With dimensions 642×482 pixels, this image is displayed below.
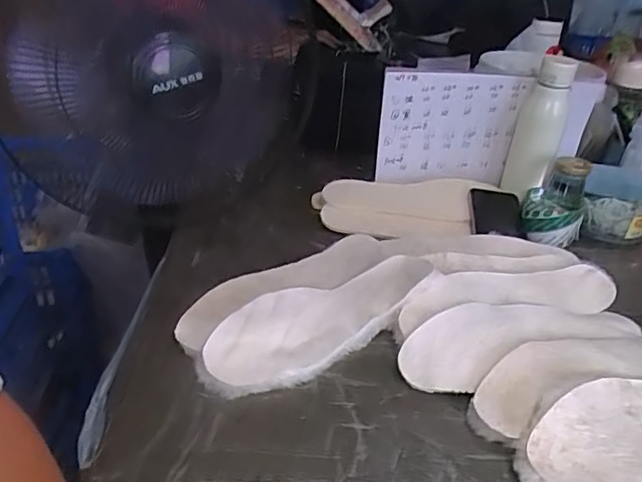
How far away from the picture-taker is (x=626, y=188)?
0.795 meters

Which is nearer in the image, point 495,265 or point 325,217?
point 495,265

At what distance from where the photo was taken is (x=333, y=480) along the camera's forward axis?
17.43 inches

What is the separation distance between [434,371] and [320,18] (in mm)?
1244

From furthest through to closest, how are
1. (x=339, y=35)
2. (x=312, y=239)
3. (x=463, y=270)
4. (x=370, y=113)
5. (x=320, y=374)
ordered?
1. (x=339, y=35)
2. (x=370, y=113)
3. (x=312, y=239)
4. (x=463, y=270)
5. (x=320, y=374)

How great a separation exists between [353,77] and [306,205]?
0.767 ft

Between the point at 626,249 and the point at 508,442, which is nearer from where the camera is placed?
the point at 508,442

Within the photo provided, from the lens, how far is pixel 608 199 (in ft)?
2.627

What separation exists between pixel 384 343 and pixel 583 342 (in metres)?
0.209

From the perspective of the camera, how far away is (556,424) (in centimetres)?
47.1

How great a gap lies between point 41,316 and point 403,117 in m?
0.840

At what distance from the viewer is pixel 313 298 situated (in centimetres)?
60.7

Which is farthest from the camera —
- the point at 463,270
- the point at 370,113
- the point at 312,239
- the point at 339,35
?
the point at 339,35

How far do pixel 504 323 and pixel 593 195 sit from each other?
12.96 inches

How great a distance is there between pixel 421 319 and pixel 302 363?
0.450ft

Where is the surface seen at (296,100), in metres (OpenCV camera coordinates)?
(-0.045, -0.265, 1.048)

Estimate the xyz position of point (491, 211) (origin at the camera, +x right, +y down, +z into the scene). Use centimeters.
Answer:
(26.4, -4.6, 86.0)

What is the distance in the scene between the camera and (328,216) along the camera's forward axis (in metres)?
0.806

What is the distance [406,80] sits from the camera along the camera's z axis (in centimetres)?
81.2

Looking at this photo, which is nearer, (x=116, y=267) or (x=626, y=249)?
(x=626, y=249)

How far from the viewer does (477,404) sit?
1.670ft

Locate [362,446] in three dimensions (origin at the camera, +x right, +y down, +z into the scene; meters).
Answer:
(0.036, 0.176, 0.475)

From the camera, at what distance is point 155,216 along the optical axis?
30.65 inches
